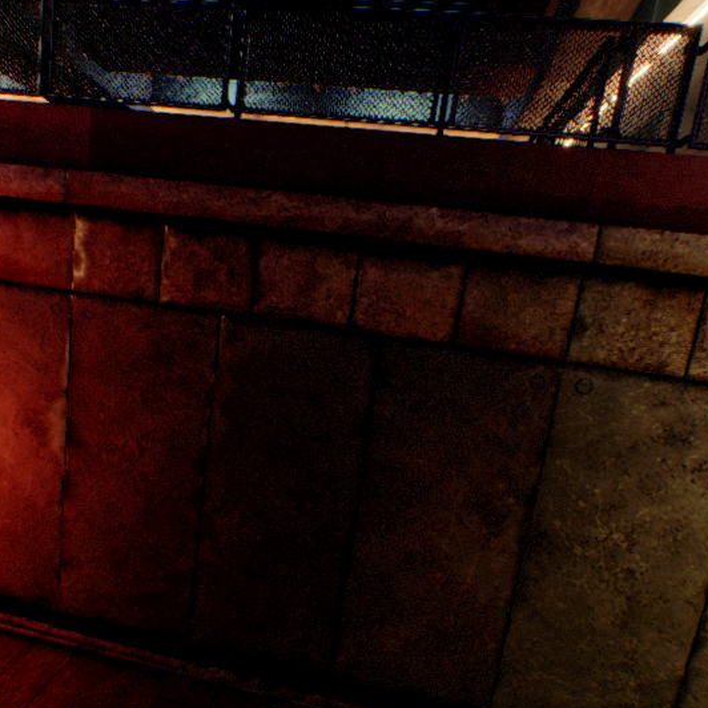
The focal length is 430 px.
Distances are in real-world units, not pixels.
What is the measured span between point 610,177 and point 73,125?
6.42m

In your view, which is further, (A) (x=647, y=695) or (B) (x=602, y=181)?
(A) (x=647, y=695)

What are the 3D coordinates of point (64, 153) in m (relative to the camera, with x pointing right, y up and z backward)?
(-3.74, 2.58, -5.34)

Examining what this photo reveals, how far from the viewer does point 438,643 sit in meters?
5.35

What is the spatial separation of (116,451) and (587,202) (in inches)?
255

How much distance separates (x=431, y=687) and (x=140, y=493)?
4.54 meters

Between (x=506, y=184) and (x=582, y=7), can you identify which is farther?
(x=582, y=7)

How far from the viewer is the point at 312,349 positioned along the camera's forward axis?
5118mm

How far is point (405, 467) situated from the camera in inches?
203

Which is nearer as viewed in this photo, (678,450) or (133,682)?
(678,450)

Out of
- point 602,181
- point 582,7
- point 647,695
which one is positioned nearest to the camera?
point 602,181

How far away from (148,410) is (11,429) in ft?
6.88

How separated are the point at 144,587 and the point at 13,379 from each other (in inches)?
132

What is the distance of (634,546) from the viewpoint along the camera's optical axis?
500 cm

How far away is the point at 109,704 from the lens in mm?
4970

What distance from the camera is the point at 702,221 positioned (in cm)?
476

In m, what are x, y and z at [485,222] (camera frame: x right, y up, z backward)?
(1.37, 1.38, -4.60)

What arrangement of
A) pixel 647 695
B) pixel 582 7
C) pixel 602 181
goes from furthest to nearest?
pixel 582 7 → pixel 647 695 → pixel 602 181

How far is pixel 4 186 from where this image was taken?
16.6ft

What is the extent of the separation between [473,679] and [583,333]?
4.46m

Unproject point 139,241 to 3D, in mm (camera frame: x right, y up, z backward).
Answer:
(-2664, 1387, -5145)

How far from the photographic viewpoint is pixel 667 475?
16.1 ft

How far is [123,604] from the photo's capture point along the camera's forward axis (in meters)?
5.74
